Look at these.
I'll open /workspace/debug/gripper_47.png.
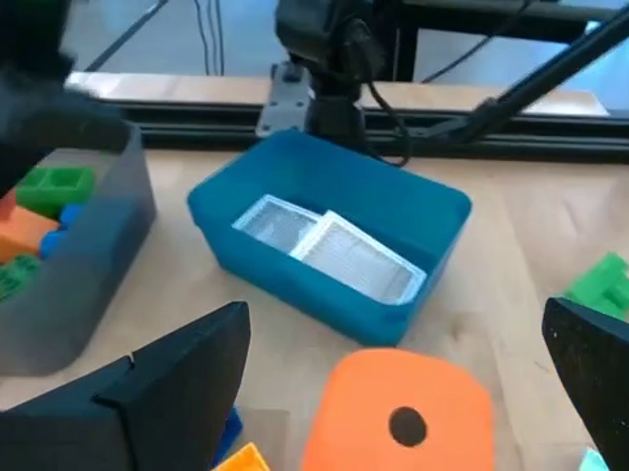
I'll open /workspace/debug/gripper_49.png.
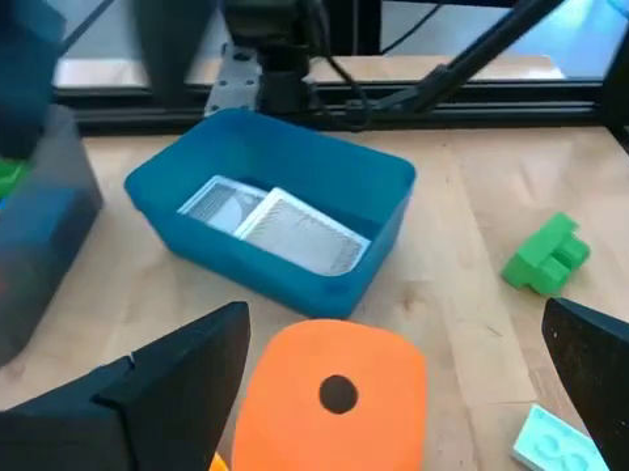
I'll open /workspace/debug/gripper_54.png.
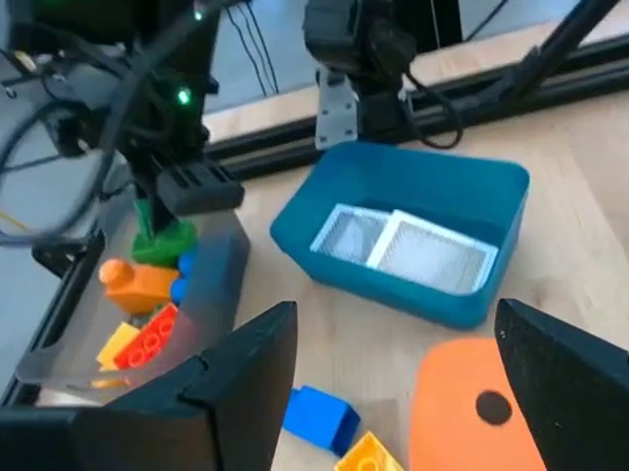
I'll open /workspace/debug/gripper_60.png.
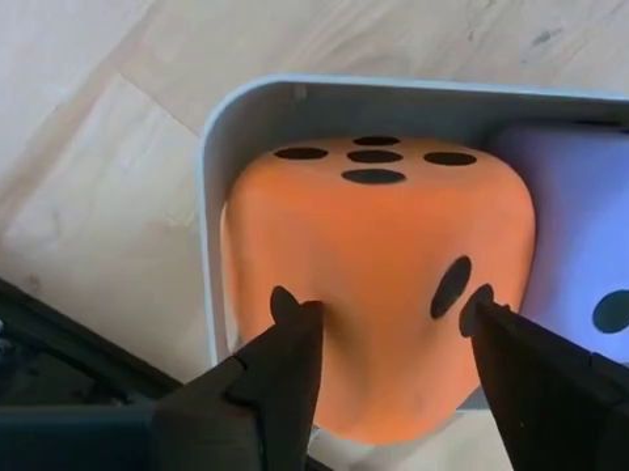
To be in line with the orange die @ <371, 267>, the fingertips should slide 6 mm left.
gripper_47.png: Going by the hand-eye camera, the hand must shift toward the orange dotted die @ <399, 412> down.
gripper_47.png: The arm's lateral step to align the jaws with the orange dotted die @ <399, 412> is 10 mm right.
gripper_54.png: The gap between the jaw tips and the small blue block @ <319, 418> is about 202 mm.
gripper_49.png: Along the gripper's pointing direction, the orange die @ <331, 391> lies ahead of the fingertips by 55 mm.
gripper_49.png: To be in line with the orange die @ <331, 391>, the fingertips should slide 21 mm left.
